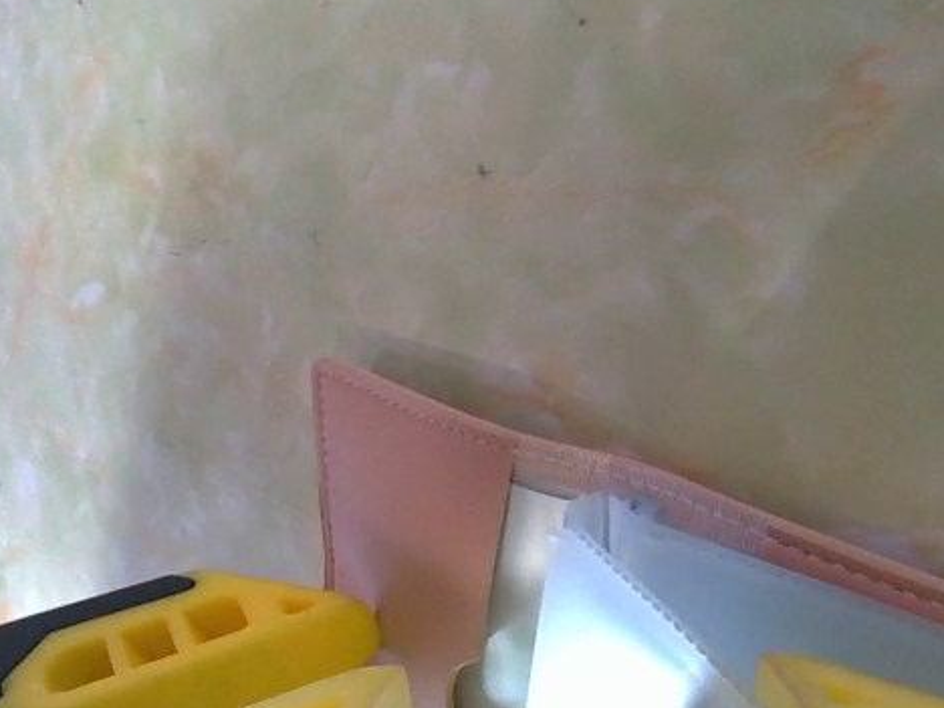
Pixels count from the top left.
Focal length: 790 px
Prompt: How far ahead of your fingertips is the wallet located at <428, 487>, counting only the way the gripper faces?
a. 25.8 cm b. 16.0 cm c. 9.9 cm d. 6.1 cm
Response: d

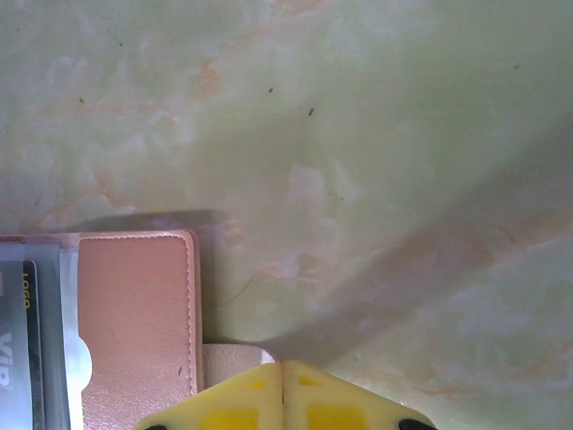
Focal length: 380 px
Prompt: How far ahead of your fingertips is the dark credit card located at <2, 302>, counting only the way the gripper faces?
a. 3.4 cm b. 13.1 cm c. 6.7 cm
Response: c

